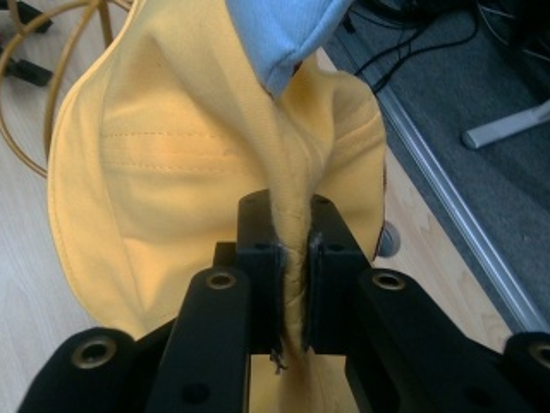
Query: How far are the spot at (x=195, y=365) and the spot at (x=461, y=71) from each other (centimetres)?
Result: ~177.1 centimetres
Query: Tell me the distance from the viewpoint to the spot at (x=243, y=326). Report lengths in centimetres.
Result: ~6.0 centimetres
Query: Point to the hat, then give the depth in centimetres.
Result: (x=165, y=162), 12.8 centimetres
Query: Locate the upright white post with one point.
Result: I can't find the upright white post in this picture.
